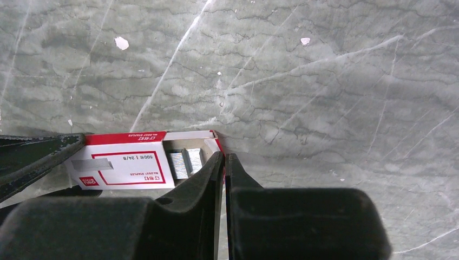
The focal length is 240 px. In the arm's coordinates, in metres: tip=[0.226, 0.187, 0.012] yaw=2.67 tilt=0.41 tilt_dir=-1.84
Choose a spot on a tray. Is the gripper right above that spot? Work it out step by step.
Tray: at (189, 135)
Where the gripper would land: (226, 152)
Gap right in the image ~ -0.022 m
Gap up in the image ~ 0.015 m
Image right, in the arm's axes = (cos(yaw), sin(yaw)) = (cos(2.67), sin(2.67)) = (-0.891, 0.454)
Image up, in the arm's axes = (-sin(yaw), cos(yaw)) = (-0.454, -0.891)
Move = gap right * image right + gap up * image up = -0.022 * (-0.891, 0.454) + 0.015 * (-0.454, -0.891) = (0.013, -0.023) m
Goal = tip + move = (0.226, 0.187) + (0.013, -0.023) = (0.239, 0.164) m
Distance to move = sqrt(0.013**2 + (-0.023)**2) = 0.026 m
Lined up (within 0.02 m)? 0.026 >= 0.02, so no
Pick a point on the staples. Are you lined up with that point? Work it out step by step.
Staples: at (184, 163)
Where the gripper would land: (226, 152)
Gap right in the image ~ -0.025 m
Gap up in the image ~ -0.002 m
Image right, in the arm's axes = (cos(yaw), sin(yaw)) = (cos(2.67), sin(2.67)) = (-0.891, 0.454)
Image up, in the arm's axes = (-sin(yaw), cos(yaw)) = (-0.454, -0.891)
Move = gap right * image right + gap up * image up = -0.025 * (-0.891, 0.454) + (-0.002) * (-0.454, -0.891) = (0.023, -0.010) m
Goal = tip + move = (0.226, 0.187) + (0.023, -0.010) = (0.249, 0.177) m
Distance to move = sqrt(0.023**2 + (-0.010)**2) = 0.025 m
Lined up (within 0.02 m)? 0.025 >= 0.02, so no
